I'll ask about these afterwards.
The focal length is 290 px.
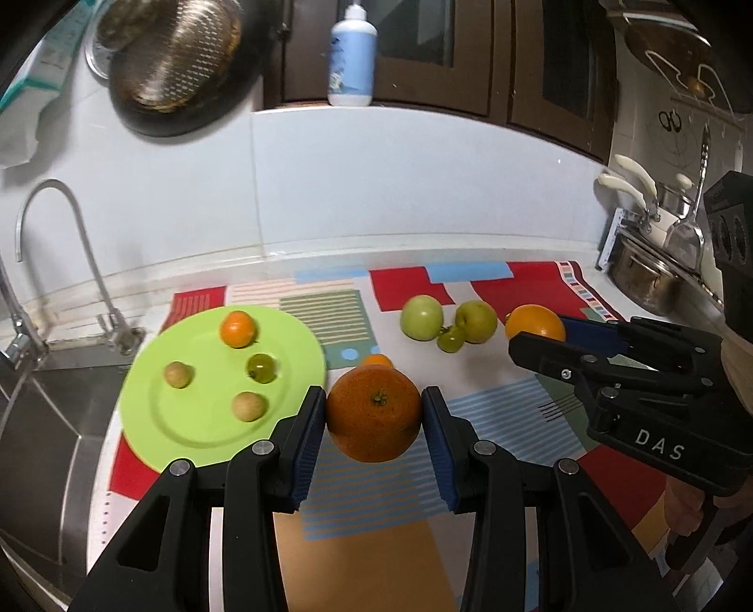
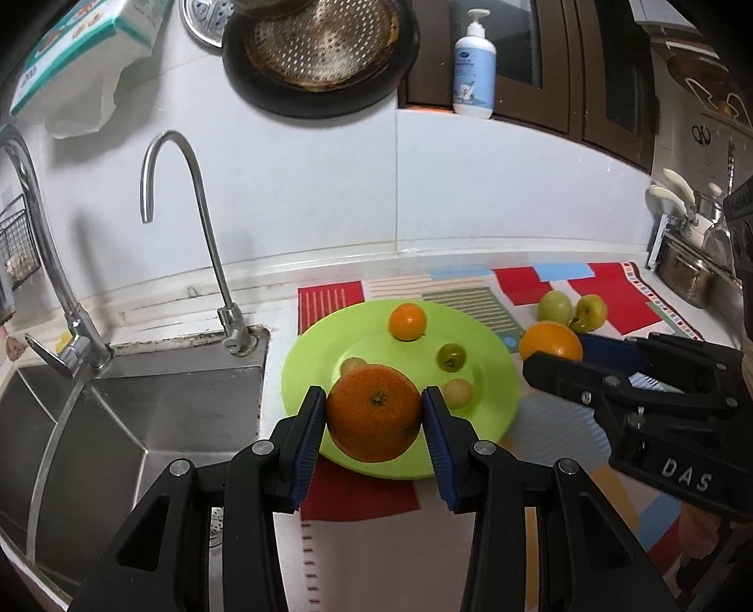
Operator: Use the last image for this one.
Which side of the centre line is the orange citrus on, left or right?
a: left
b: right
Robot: b: right
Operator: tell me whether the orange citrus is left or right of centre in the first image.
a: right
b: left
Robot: a: right
